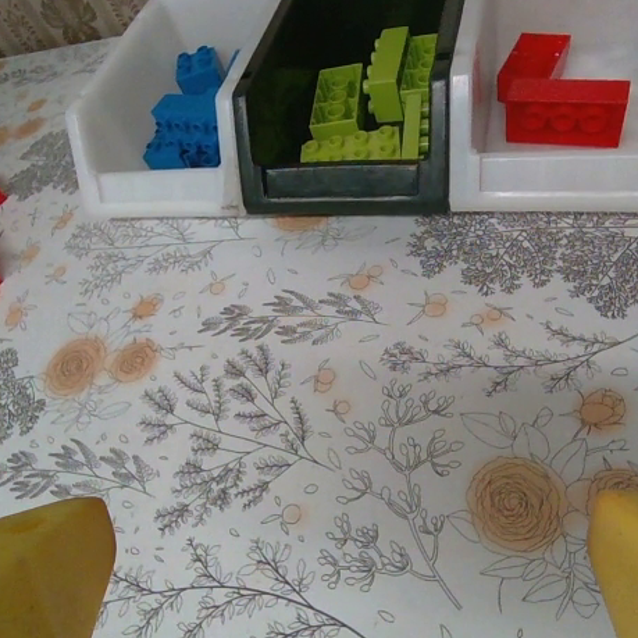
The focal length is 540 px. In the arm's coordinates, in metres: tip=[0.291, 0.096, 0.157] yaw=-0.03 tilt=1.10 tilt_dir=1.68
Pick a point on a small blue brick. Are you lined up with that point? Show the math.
Small blue brick: pixel (199, 71)
Where the gripper would land if lowered vertically: (447, 625)
Error right in the image ≈ -0.133 m
Error up in the image ≈ 0.360 m
Image right, in the arm's axes = (cos(yaw), sin(yaw)) = (cos(-0.03), sin(-0.03)) = (1.000, -0.030)
Image up, in the arm's axes = (-sin(yaw), cos(yaw)) = (0.030, 1.000)
Move = error right × image right + error up × image up = -0.133 × (1.000, -0.030) + 0.360 × (0.030, 1.000) = (-0.122, 0.364) m
Goal = tip + move = (0.291, 0.096) + (-0.122, 0.364) = (0.169, 0.460) m
Distance to move = √((-0.122)² + 0.364²) = 0.384 m
Lined up (within 0.02 m)? 0.384 ≥ 0.02, so no
